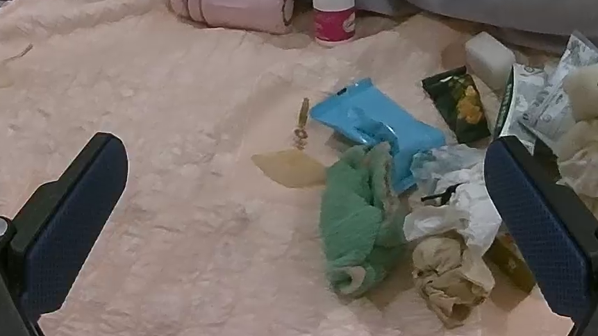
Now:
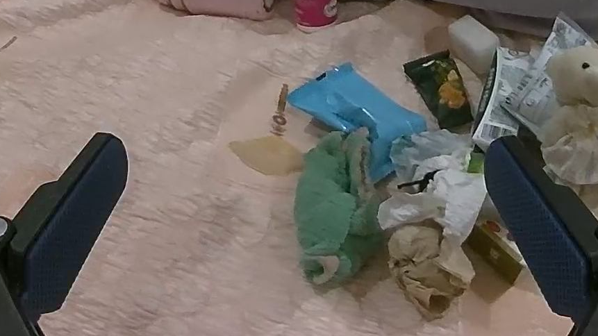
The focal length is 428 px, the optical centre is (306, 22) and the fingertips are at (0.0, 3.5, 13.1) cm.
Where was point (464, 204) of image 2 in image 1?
[486, 216]
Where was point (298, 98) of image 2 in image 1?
[319, 113]
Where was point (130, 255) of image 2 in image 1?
[154, 266]
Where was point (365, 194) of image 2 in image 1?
[390, 206]
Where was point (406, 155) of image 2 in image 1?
[427, 168]
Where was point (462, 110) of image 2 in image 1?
[479, 125]
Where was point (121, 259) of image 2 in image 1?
[144, 270]
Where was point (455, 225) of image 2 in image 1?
[478, 237]
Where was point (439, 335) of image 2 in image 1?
out of view
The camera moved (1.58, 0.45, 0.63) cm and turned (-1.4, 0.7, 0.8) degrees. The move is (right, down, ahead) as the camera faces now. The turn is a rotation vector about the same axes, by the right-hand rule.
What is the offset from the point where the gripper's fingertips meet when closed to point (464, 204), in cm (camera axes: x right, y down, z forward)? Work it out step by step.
Match in image 1: (486, 216)
Lens distortion: too large to triangulate
Depth by eye ≈ 22.2 cm
Right of the camera ≈ 9.3 cm
Down from the camera ≈ 10.7 cm
Offset = (right, down, depth) − fingertips = (9.3, 10.7, 22.2) − (0.0, 3.5, 13.1) = (9.3, 7.2, 9.1) cm
Between the fingers? no
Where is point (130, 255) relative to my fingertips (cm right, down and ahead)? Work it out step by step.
Match in image 1: (154, 266)
Lens distortion: too large to triangulate
Depth by eye ≈ 25.3 cm
Right of the camera ≈ -12.5 cm
Down from the camera ≈ 16.6 cm
Offset = (right, down, depth) − fingertips = (-12.5, 16.6, 25.3) − (0.0, 3.5, 13.1) = (-12.5, 13.1, 12.2) cm
Between the fingers? no
